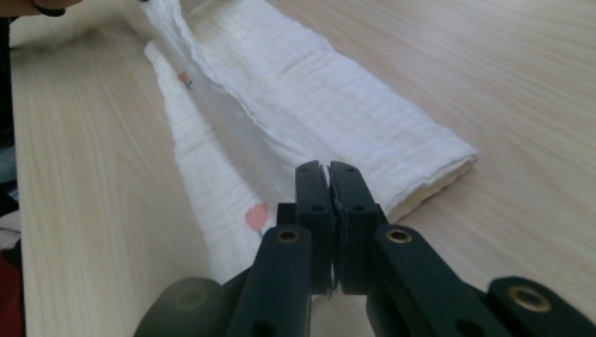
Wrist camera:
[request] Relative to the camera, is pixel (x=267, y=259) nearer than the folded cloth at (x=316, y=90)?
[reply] yes
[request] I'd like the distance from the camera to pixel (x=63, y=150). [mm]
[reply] 232
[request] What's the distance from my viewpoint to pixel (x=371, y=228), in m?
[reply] 0.075
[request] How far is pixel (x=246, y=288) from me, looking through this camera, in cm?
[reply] 5.6
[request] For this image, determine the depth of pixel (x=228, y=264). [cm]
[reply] 14.7
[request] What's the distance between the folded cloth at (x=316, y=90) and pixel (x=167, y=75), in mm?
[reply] 143
